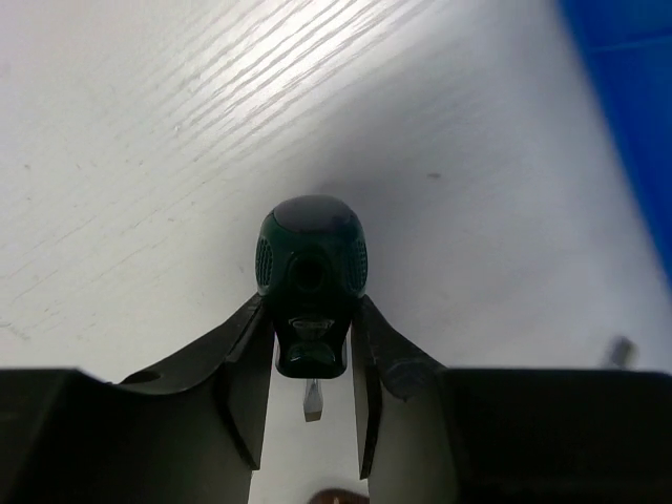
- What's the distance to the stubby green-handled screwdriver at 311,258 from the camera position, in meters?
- That's 0.123 m.
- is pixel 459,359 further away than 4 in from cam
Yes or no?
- Yes
